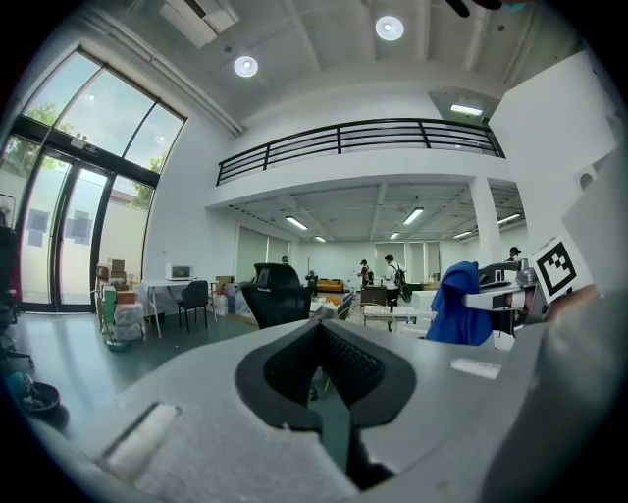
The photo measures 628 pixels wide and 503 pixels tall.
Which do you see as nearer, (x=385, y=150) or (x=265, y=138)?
(x=385, y=150)

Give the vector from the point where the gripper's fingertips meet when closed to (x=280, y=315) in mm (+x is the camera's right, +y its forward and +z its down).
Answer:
(-255, 855, 412)

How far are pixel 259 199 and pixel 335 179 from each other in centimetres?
208.8

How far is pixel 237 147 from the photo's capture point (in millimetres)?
3257

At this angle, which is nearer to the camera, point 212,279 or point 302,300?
point 302,300

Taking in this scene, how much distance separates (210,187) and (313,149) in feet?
8.687

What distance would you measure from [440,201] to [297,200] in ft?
11.186

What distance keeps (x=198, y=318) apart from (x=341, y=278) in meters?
4.293

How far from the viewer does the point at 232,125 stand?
3036mm

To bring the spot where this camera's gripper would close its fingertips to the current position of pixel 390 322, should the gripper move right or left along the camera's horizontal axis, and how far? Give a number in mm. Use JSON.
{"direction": "right", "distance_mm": 970}

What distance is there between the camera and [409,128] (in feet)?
6.196

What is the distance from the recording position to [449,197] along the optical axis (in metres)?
2.578

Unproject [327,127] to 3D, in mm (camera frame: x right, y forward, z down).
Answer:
(215, 2335, -2292)

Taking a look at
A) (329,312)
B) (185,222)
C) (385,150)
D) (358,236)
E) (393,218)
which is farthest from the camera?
(358,236)

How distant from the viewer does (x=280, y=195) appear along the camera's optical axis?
2.736 m

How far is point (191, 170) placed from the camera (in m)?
2.533

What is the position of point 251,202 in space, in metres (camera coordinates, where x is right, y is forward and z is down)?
(-1.616, 3.491, -1.162)

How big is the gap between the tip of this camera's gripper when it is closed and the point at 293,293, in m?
0.775

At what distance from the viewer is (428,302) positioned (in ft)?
10.834

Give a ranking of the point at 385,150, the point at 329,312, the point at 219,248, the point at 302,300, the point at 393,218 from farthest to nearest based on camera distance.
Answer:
the point at 393,218 > the point at 219,248 > the point at 385,150 > the point at 329,312 > the point at 302,300

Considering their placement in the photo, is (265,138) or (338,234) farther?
(338,234)

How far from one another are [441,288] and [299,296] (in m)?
0.752

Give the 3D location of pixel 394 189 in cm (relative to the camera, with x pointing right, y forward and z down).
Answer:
(155.5, 260.7, -117.6)

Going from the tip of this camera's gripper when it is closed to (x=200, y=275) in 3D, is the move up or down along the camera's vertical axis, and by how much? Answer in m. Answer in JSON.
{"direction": "down", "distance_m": 0.574}

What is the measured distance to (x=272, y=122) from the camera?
9.821ft

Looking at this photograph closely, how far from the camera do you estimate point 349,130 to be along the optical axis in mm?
2241

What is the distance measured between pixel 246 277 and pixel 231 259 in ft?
2.903
